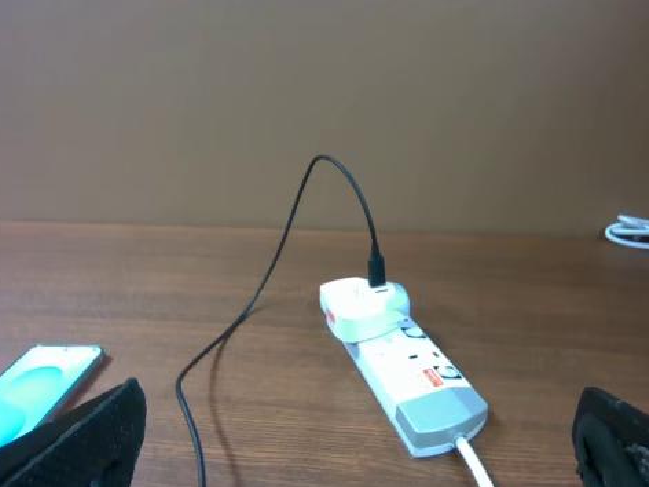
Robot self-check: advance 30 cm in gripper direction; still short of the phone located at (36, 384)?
Nope
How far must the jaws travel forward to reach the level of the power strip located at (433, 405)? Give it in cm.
16.4
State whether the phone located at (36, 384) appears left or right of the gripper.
left
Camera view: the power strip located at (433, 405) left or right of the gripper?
right
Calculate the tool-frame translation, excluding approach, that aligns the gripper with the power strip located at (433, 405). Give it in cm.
right 5.0, down 16.0
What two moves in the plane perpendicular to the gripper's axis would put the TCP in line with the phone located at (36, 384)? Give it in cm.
left 25.8, down 17.6
